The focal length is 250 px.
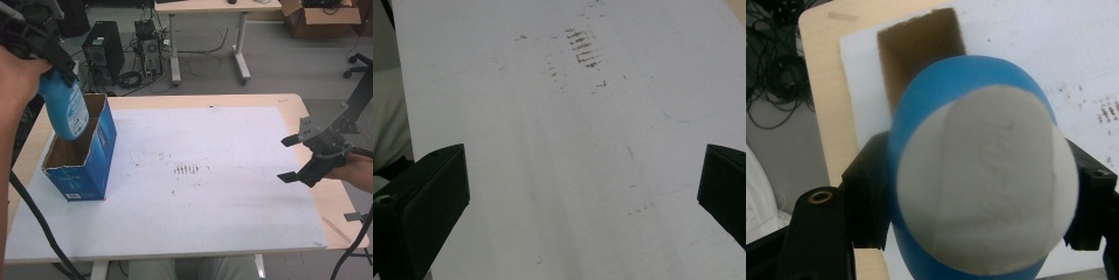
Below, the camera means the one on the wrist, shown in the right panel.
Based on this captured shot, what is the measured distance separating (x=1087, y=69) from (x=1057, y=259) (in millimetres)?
315

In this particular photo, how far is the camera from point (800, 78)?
47.22 inches

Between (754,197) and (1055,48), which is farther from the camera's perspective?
(754,197)

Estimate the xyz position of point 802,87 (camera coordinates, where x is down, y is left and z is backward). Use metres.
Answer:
(-0.247, 0.604, -1.198)

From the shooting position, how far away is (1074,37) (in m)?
0.412

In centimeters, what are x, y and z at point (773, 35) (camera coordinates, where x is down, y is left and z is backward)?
(-50.2, 76.4, -123.7)

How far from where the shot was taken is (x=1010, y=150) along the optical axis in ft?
0.208

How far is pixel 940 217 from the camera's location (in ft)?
0.216

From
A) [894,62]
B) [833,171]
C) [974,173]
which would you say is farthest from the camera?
[833,171]

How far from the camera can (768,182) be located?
4.165 feet

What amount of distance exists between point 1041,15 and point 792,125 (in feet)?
3.972

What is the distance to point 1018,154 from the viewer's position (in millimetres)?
63

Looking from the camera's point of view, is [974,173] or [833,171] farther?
[833,171]

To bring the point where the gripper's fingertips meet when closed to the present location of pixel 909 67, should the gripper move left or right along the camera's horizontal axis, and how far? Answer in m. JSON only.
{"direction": "left", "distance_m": 0.050}

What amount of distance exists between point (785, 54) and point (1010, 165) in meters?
1.417

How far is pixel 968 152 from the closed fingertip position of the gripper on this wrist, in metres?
0.049

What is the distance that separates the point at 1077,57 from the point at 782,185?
1341 millimetres

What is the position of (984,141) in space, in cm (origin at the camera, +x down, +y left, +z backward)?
(0.0, -1.3, -6.4)

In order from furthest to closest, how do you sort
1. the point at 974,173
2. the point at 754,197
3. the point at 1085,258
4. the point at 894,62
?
the point at 754,197, the point at 1085,258, the point at 894,62, the point at 974,173

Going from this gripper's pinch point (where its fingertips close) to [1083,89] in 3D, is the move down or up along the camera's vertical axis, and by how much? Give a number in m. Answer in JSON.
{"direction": "up", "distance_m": 0.091}

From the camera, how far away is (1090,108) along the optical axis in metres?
0.402

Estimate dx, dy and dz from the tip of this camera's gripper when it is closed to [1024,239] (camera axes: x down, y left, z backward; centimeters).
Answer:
(1.8, -0.9, 5.0)

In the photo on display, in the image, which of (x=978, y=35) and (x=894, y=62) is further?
(x=978, y=35)

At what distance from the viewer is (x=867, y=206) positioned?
7.4cm

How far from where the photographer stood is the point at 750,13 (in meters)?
1.278

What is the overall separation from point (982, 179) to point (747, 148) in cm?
155.8

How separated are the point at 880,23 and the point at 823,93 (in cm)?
17.6
